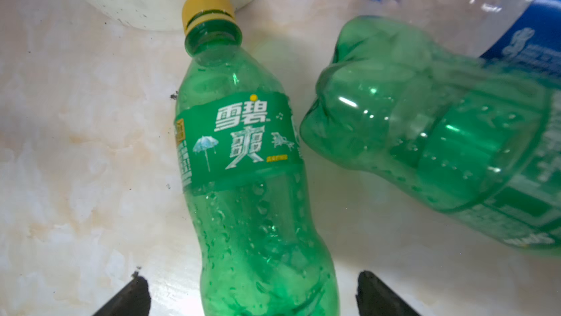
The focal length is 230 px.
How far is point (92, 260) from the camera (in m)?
0.162
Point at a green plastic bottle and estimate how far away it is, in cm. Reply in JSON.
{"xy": [269, 285], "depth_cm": 8.3}
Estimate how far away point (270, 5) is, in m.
0.153
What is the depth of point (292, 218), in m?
0.090
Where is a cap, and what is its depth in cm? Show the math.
Location: (209, 5)
Edges: (181, 15), (231, 4)
Apparent size = √((231 − 181)² + (15 − 4)²) = 51 px
True size ≈ 2.8 cm
Depth = focal length × true size / apparent size = 230 × 2.8 / 51 = 12.6 cm
